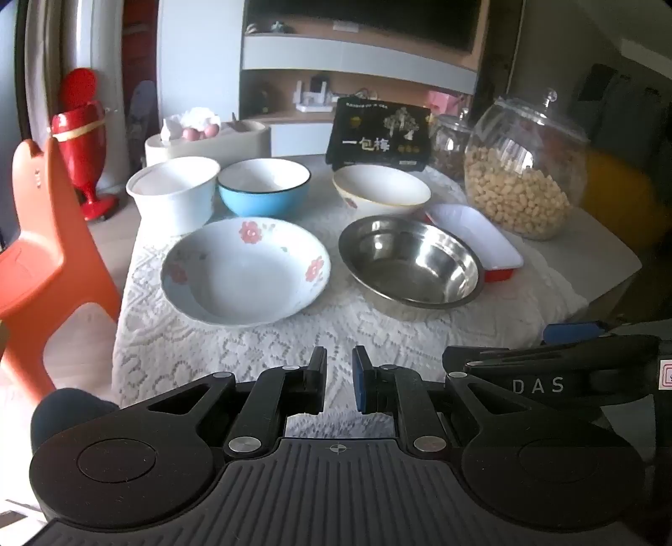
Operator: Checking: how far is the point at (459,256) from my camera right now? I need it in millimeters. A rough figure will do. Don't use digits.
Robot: Three hundred seventy-three millimetres
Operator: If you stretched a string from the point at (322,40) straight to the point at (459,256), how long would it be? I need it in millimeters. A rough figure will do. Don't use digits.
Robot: One thousand six hundred sixty millimetres
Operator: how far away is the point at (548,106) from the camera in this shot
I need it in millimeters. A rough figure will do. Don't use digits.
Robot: Four hundred thirty-six millimetres
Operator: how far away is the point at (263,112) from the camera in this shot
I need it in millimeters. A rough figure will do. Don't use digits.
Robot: One thousand six hundred sixty millimetres
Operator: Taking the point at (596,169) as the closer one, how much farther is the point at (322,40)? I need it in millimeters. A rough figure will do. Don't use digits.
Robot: Three hundred fifty-two millimetres
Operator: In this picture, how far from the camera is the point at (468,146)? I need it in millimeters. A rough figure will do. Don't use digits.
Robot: Five hundred fifty-eight millimetres
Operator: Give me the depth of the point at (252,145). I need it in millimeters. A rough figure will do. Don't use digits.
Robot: Five hundred fourteen millimetres
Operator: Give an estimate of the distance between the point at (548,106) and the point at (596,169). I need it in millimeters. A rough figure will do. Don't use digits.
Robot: One thousand seventeen millimetres
